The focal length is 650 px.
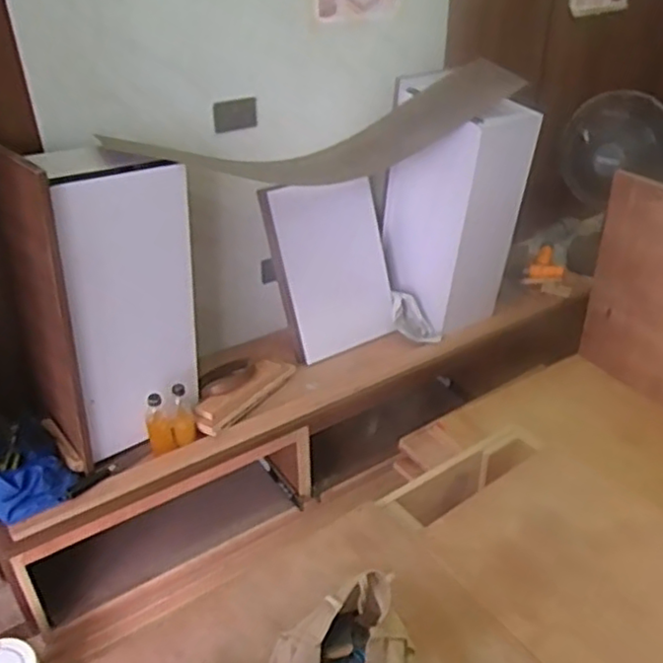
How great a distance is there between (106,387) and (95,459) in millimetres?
171

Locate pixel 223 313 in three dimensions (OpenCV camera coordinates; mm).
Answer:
(-304, -51, 1830)

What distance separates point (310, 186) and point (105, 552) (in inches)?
42.05

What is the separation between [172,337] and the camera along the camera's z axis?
1.51m

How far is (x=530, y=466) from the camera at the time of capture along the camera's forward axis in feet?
4.00

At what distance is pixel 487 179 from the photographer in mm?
1634

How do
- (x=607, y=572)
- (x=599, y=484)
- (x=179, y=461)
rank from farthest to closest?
(x=179, y=461), (x=599, y=484), (x=607, y=572)

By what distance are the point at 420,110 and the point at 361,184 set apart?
264 mm

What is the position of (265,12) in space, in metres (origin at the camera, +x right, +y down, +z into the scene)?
(-0.152, -0.741, 1.509)

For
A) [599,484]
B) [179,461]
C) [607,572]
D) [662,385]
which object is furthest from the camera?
[662,385]

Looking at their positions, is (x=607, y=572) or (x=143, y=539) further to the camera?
(x=143, y=539)

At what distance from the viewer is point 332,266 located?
187.7 cm

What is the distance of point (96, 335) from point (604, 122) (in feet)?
5.43

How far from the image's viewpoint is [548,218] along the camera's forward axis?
2.29 meters

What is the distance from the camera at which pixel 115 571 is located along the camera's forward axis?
161.9cm

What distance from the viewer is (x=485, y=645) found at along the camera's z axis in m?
0.92

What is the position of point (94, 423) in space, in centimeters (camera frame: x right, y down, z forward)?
(-53.3, 20.7, 146.0)

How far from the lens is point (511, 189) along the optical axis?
5.546 feet

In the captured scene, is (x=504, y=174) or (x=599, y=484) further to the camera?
(x=504, y=174)

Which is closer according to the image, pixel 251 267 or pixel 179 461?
pixel 179 461

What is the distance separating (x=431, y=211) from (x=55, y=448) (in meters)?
1.11

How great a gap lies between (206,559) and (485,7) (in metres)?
1.71

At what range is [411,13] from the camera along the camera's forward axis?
5.490 ft
